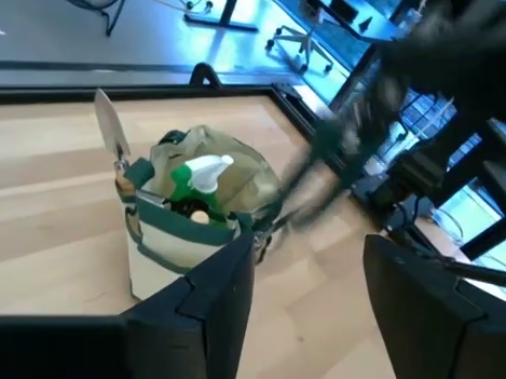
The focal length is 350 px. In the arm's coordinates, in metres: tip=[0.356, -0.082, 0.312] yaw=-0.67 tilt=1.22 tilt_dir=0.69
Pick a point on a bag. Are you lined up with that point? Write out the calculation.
Bag: pixel (171, 242)
Spot straight below the gripper: below the picture
Gap right in the picture ≈ -0.011 m
Gap up in the picture ≈ 0.129 m
Picture right, in the arm's axes = (cos(yaw), sin(yaw)) = (cos(-0.67), sin(-0.67)) = (0.784, -0.621)
Picture up, in the arm's axes = (-sin(yaw), cos(yaw)) = (0.621, 0.784)
Move = gap right × picture right + gap up × picture up = -0.011 × (0.784, -0.621) + 0.129 × (0.621, 0.784) = (0.071, 0.108) m
New position = tip + move = (0.356, -0.082) + (0.071, 0.108) = (0.427, 0.026) m
Length of the move = √(0.071² + 0.108²) = 0.129 m
Lined up (within 0.02 m)? 0.129 ≥ 0.02, so no
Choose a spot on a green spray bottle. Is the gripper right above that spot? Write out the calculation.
Green spray bottle: pixel (194, 175)
Spot straight below the gripper: below the picture
Gap right in the picture ≈ -0.013 m
Gap up in the picture ≈ 0.181 m
Picture right, in the arm's axes = (cos(yaw), sin(yaw)) = (cos(-0.67), sin(-0.67)) = (0.784, -0.621)
Picture up, in the arm's axes = (-sin(yaw), cos(yaw)) = (0.621, 0.784)
Move = gap right × picture right + gap up × picture up = -0.013 × (0.784, -0.621) + 0.181 × (0.621, 0.784) = (0.102, 0.150) m
New position = tip + move = (0.356, -0.082) + (0.102, 0.150) = (0.458, 0.068) m
Length of the move = √(0.102² + 0.150²) = 0.181 m
Lined up (within 0.02 m)? 0.181 ≥ 0.02, so no
